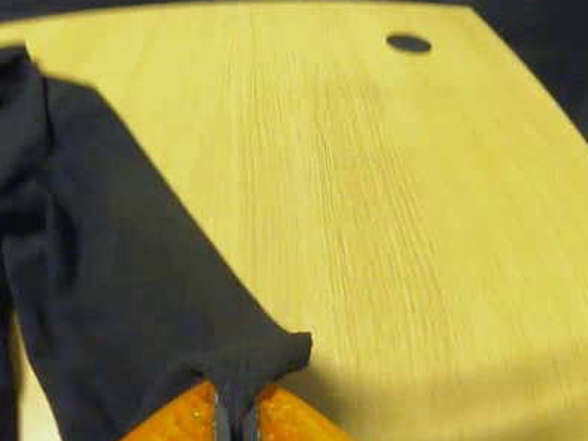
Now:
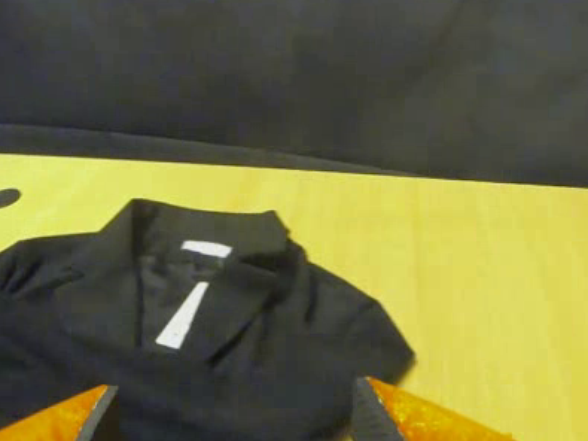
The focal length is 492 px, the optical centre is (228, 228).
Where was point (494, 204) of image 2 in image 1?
[231, 22]
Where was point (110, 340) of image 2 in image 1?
out of view
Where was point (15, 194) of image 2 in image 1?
out of view
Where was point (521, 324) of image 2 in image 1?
[216, 102]
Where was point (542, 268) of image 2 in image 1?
[255, 63]
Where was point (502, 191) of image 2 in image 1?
[245, 12]
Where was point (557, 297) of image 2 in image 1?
[261, 81]
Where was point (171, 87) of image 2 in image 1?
out of view
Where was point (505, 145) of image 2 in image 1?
out of view
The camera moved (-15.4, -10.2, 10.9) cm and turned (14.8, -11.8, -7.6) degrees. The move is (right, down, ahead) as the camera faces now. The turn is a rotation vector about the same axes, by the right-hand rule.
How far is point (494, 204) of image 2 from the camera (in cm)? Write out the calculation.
In image 1: (231, 22)
Lens distortion: too large to triangulate
Depth: about 51.7 cm
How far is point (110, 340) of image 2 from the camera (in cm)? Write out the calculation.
In image 1: out of view, so can't triangulate
Depth: about 36.7 cm
